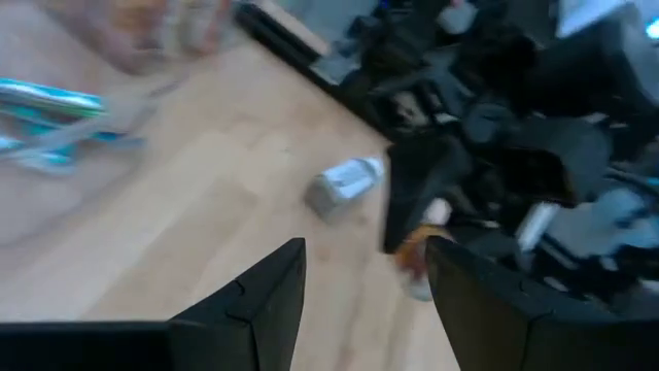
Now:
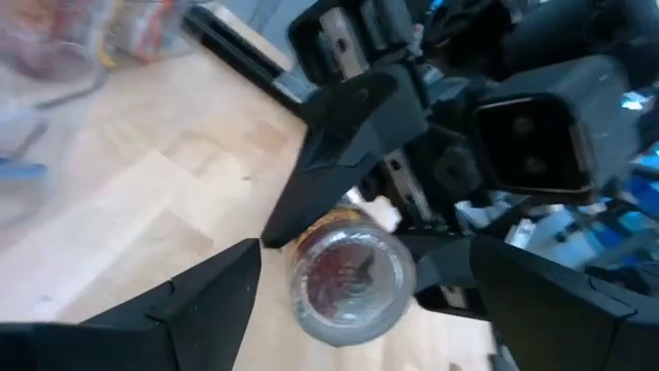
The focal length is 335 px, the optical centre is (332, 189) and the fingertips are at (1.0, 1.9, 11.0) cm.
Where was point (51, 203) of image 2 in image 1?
[145, 165]
